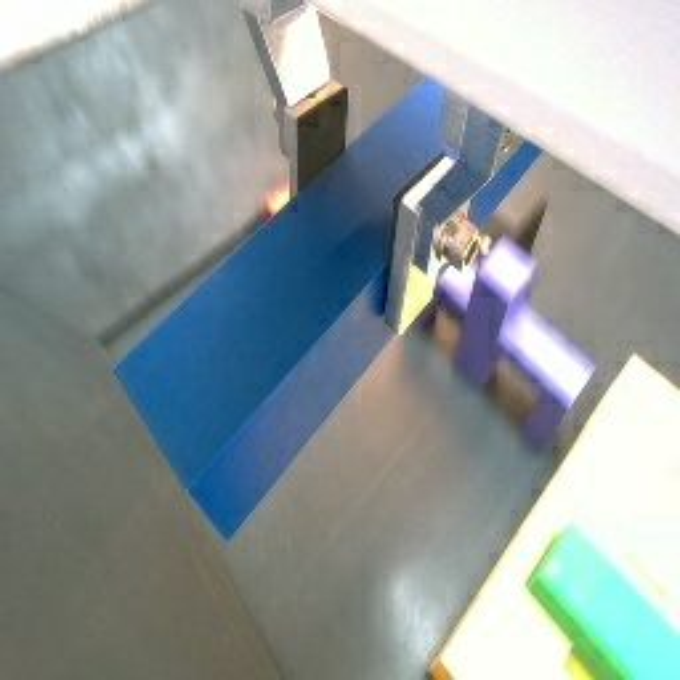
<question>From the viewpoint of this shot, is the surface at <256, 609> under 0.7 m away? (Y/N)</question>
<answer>Y</answer>
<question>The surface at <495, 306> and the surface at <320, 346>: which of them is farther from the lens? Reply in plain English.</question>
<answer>Given the surface at <495, 306> and the surface at <320, 346>, the farther one from the lens is the surface at <495, 306>.</answer>
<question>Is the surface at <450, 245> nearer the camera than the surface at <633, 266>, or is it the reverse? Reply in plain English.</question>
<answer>Of the surface at <450, 245> and the surface at <633, 266>, the shallower in depth is the surface at <450, 245>.</answer>
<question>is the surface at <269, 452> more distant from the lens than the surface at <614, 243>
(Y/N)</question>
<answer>N</answer>
